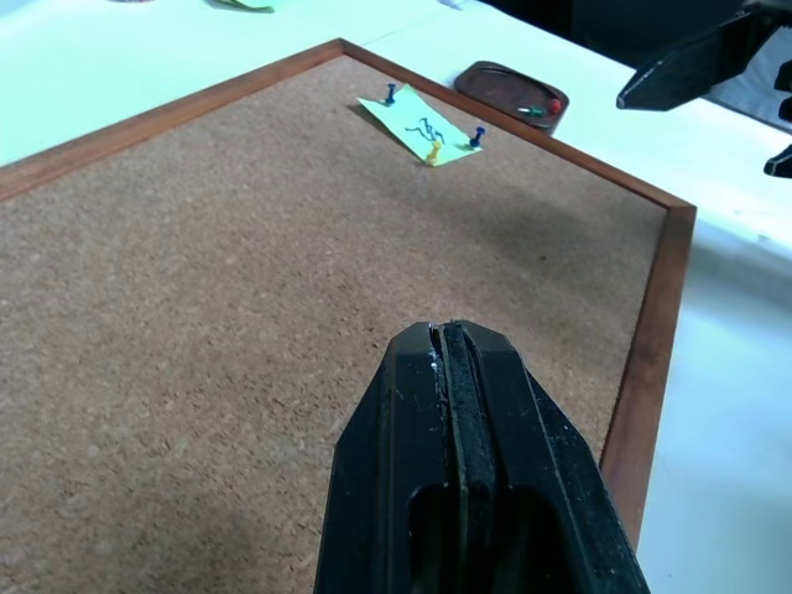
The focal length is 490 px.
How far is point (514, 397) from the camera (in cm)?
6.8
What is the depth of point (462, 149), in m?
0.312
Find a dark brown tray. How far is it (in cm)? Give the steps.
Location: (510, 95)
Endpoints: (466, 70), (562, 116)
Apparent size = √((562 − 466)² + (116 − 70)²) = 106 px
Actual size ≈ 8.8 cm
Depth = focal length × actual size ÷ apparent size = 490 × 8.8 ÷ 106 = 40.7 cm
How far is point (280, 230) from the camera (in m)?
0.225
